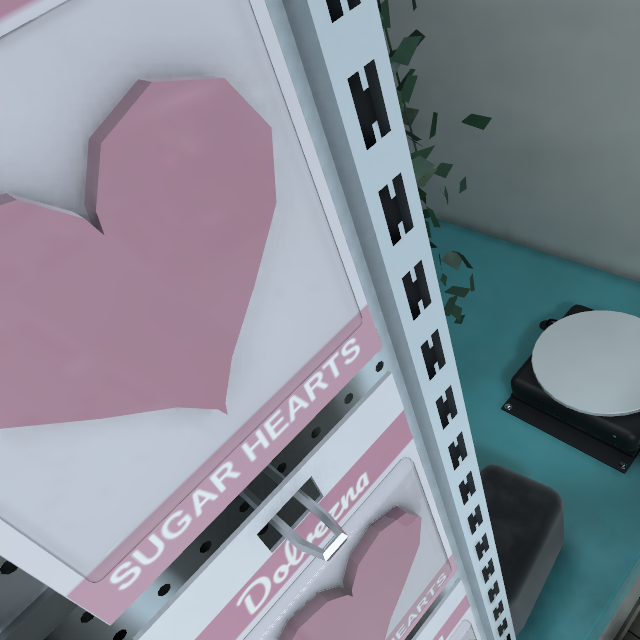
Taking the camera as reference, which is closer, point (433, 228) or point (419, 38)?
point (419, 38)

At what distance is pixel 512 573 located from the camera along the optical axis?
1012mm

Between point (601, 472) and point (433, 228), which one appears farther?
point (433, 228)

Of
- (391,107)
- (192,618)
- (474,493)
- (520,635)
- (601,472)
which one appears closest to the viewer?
(192,618)

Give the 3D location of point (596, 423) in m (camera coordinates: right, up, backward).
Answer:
(0.588, -0.220, -1.288)

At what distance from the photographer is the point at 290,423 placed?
0.662 feet

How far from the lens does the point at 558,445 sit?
135.6 cm

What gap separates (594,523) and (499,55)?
1074mm

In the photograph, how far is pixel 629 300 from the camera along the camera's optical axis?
1572 millimetres

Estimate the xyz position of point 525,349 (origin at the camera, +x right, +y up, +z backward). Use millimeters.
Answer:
(530, -76, -1562)

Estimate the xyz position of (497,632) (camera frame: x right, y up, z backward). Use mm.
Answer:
(185, -326, -632)

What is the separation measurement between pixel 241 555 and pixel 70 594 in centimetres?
6.2

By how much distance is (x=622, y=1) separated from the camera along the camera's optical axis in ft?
3.847

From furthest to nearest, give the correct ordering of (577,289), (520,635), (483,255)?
(483,255), (577,289), (520,635)

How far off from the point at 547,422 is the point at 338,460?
128.9 centimetres

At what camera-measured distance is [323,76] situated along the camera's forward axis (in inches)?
8.50

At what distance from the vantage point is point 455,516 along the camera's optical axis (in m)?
0.449

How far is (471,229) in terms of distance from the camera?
6.395 ft

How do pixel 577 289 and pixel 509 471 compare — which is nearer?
pixel 509 471

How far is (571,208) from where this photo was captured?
1604mm

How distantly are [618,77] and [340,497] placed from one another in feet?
4.406

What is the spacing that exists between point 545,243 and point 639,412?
644mm

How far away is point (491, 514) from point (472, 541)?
0.657 meters
